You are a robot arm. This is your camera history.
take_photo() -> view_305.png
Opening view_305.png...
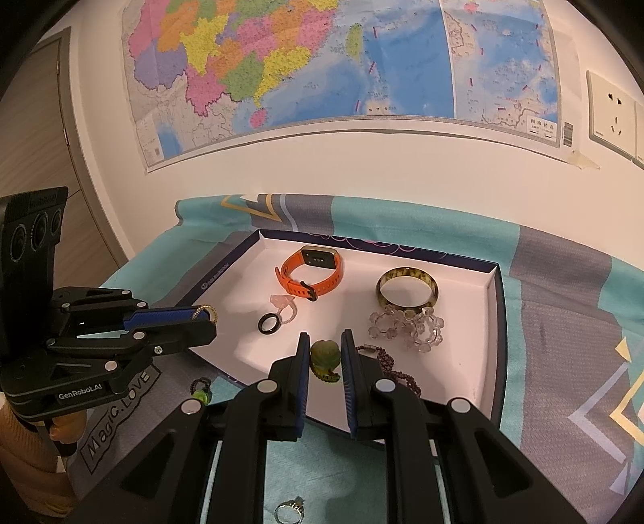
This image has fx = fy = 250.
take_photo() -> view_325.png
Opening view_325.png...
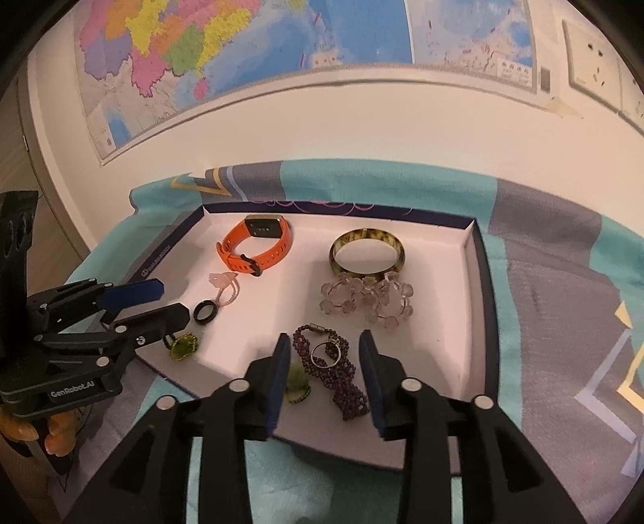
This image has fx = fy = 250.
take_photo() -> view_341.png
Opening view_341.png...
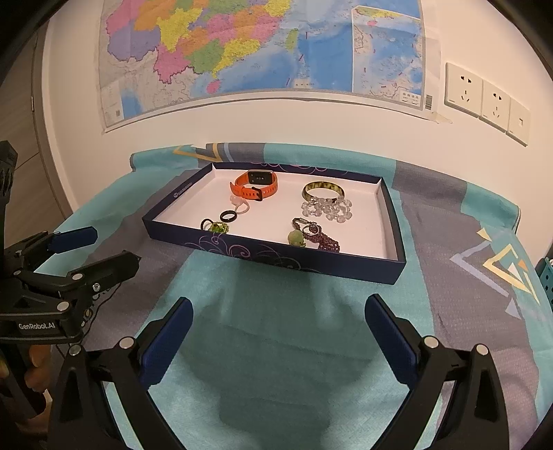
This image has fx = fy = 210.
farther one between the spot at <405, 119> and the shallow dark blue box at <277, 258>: the spot at <405, 119>
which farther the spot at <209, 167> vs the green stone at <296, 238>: the spot at <209, 167>
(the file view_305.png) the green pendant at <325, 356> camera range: 11.8 cm
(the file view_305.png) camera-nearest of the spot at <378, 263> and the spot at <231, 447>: the spot at <231, 447>
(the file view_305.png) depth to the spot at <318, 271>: 28.0 cm
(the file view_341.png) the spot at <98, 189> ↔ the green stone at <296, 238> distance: 101.3 cm
